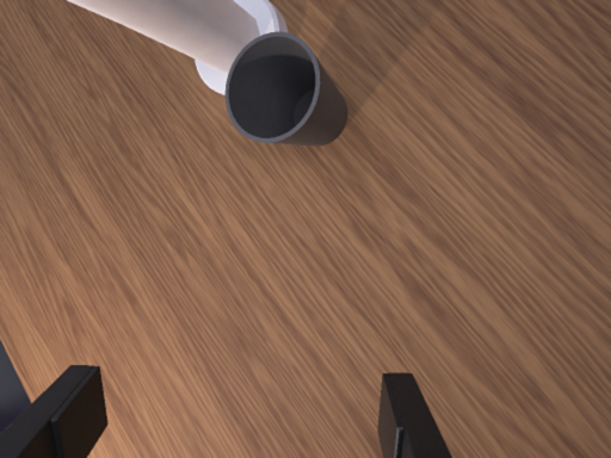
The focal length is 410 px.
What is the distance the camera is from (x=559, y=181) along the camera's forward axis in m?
0.27

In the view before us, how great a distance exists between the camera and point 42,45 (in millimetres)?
498

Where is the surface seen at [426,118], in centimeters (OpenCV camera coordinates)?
(9.2, -8.3, 30.8)

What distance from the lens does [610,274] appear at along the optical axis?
10.32 inches

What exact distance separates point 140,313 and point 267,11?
0.33m

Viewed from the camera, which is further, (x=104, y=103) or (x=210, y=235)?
(x=104, y=103)

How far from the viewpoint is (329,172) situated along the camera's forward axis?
0.34 m

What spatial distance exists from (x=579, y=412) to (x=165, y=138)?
0.42m

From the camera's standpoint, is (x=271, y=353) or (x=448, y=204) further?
(x=271, y=353)

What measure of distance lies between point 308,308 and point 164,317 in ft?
0.55

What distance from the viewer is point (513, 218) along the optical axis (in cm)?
28.5

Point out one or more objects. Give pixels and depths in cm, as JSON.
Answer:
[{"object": "cup", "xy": [283, 93], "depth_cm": 33.0}]

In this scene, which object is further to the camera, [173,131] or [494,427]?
[173,131]

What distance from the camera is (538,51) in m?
0.28

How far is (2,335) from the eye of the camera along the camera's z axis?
1.801ft

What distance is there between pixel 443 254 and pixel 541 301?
71mm

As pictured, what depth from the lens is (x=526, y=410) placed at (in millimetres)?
285

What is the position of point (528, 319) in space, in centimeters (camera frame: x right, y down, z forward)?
(15.5, 6.3, 28.3)
